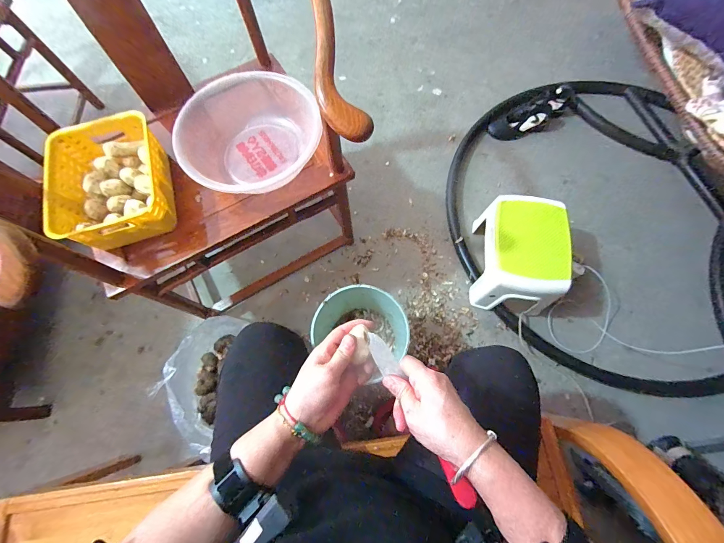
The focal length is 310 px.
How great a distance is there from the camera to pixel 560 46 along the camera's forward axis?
134.4 centimetres

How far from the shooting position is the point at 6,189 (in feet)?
2.728

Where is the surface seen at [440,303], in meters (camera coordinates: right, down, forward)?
(0.252, 0.103, 0.990)

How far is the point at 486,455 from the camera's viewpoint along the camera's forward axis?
11.12 inches

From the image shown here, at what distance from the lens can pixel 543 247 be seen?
84.7cm

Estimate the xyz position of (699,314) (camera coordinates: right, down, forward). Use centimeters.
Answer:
(109.8, 14.0, 100.8)

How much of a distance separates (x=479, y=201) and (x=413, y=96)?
20.80 inches

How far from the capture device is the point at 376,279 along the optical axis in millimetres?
1027

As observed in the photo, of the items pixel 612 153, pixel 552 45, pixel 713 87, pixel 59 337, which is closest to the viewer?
pixel 713 87

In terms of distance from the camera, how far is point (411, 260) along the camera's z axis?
103.5 centimetres

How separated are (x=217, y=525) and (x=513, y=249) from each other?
0.847 m

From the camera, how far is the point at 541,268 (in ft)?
2.740

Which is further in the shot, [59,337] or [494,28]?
[494,28]

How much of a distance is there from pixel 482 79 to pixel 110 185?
4.466 feet

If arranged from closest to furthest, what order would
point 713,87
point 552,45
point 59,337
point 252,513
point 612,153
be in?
point 252,513 < point 713,87 < point 59,337 < point 612,153 < point 552,45

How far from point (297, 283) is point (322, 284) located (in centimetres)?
8.0

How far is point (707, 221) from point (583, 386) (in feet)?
2.498

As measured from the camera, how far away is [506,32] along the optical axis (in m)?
1.387

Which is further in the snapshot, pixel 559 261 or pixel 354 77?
pixel 354 77

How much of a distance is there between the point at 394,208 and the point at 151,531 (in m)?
0.990

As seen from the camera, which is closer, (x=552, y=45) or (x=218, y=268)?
(x=218, y=268)

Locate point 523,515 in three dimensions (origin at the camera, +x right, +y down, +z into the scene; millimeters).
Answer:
(138, 209, 265)

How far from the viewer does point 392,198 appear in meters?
1.113
